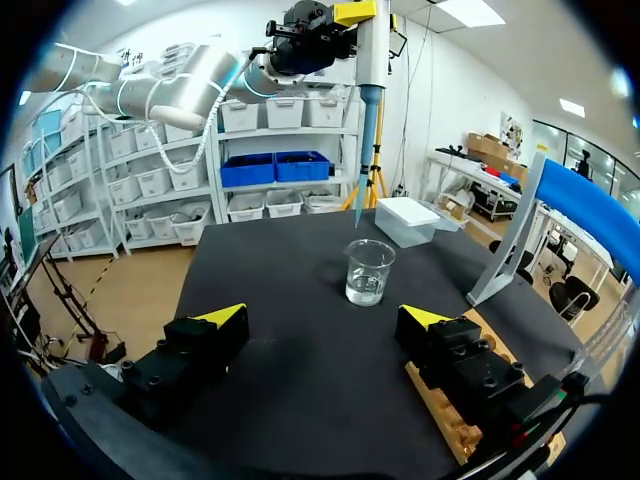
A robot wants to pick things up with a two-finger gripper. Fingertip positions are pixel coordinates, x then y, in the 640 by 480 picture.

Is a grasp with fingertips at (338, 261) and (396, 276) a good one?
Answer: Yes

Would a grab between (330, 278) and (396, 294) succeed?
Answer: No

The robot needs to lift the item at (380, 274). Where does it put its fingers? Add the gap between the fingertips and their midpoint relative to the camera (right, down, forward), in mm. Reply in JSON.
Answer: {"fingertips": [[336, 262], [397, 274]], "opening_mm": 89, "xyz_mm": [61, 49, 293]}

